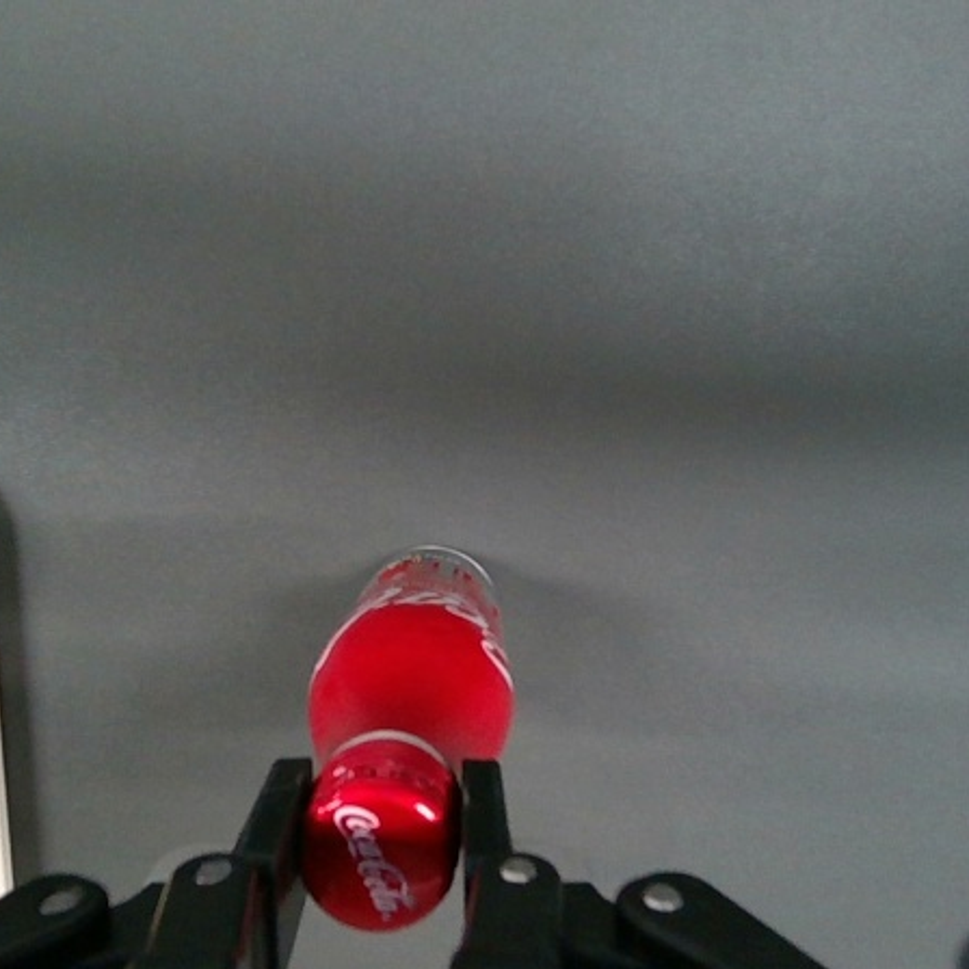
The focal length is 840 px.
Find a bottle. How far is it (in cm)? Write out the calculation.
Location: (409, 701)
Edge pixels: (312, 734), (502, 742)
Size in the image = √((502 - 312)² + (742 - 734)²) = 190 px
Real size ≈ 4.0 cm
Distance from the camera = focal length × real size / size in the image = 840 × 4.0 / 190 = 17.7 cm
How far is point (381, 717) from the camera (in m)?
0.160
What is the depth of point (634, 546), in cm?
31.0
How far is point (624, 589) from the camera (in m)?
0.312
